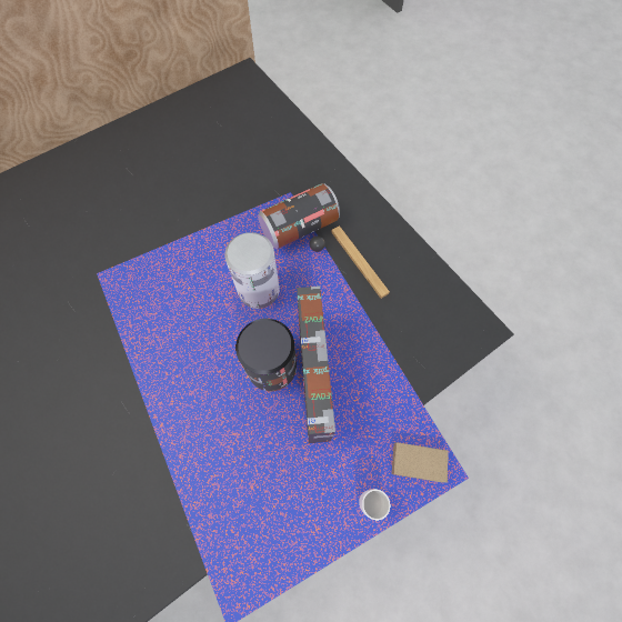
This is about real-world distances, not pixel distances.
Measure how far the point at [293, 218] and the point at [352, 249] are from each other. 11.3 centimetres
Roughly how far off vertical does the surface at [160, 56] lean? 0°
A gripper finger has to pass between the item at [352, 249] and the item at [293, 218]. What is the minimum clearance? 1.0 centimetres
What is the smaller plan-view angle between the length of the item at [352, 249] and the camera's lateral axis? 58°
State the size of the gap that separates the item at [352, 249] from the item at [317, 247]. 2.5 centimetres
